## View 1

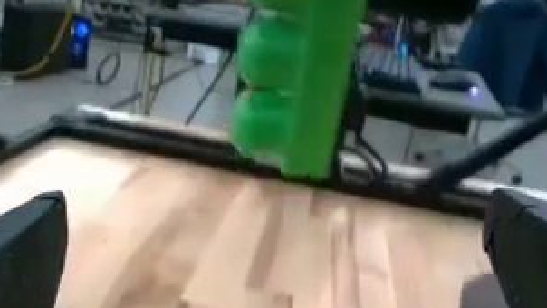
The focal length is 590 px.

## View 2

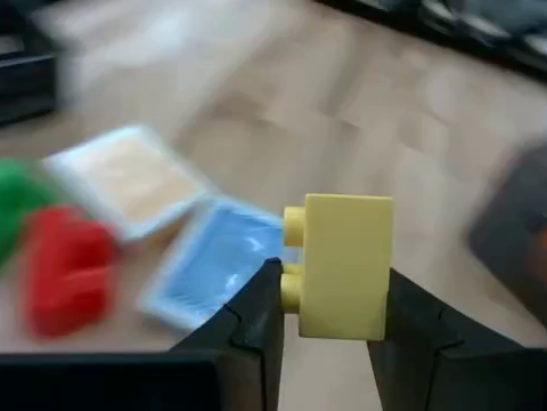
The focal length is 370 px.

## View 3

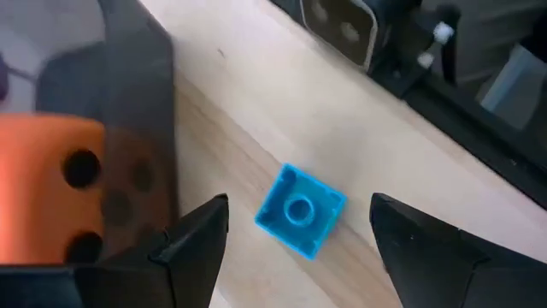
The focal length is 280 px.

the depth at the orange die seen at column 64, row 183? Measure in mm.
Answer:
approximately 100 mm
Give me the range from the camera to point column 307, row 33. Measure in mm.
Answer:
approximately 163 mm
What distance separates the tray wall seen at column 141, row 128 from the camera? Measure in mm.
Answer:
approximately 140 mm
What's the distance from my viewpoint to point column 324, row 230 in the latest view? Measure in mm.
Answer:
approximately 131 mm
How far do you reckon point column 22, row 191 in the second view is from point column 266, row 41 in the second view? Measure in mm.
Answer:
approximately 331 mm
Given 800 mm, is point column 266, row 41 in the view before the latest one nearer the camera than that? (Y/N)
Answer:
Y
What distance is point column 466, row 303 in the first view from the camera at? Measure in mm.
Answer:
approximately 397 mm
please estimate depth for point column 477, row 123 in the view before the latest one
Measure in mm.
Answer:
approximately 416 mm
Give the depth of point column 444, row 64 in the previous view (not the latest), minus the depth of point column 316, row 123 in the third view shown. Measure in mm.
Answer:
350 mm
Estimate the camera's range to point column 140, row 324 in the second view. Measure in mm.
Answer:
approximately 207 mm
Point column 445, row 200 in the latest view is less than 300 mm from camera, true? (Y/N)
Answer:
Y
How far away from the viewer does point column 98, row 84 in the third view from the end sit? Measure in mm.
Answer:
approximately 4565 mm
